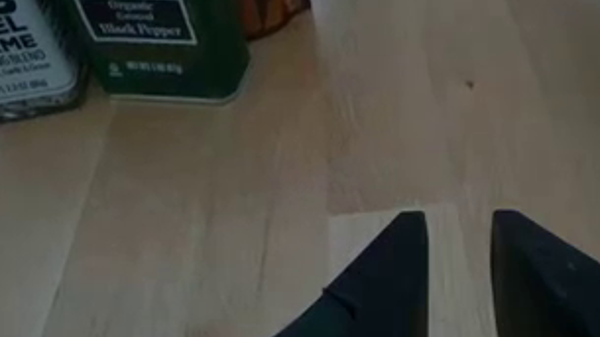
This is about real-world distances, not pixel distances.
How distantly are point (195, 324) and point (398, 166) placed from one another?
8.6 cm

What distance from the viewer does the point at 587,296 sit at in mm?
70

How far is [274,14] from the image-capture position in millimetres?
293

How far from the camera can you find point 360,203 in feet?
0.727

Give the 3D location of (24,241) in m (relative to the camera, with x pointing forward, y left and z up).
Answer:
(0.236, 0.093, -0.024)

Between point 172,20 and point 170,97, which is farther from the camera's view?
point 170,97

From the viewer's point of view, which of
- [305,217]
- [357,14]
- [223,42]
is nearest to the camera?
[305,217]

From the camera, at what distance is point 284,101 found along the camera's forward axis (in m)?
0.264

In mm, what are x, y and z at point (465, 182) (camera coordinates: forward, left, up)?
(220, -58, -5)

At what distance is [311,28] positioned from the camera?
296mm

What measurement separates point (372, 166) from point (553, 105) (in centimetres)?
7.6

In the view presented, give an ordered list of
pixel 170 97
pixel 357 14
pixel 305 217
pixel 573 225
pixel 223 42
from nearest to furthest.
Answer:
1. pixel 573 225
2. pixel 305 217
3. pixel 223 42
4. pixel 170 97
5. pixel 357 14

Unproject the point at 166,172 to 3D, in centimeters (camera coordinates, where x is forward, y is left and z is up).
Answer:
(24.7, 4.9, -0.1)

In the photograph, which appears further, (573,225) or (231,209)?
(231,209)

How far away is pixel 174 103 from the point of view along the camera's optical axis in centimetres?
27.4

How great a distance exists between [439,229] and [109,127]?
141 mm

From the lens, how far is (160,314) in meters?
0.207

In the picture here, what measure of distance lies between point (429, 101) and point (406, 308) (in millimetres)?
189

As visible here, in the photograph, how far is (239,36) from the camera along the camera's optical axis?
10.48 inches

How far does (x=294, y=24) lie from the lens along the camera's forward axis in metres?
0.299

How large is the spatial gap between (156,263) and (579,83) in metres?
0.173

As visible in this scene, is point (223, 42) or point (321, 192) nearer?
point (321, 192)

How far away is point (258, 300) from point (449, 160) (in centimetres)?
8.3
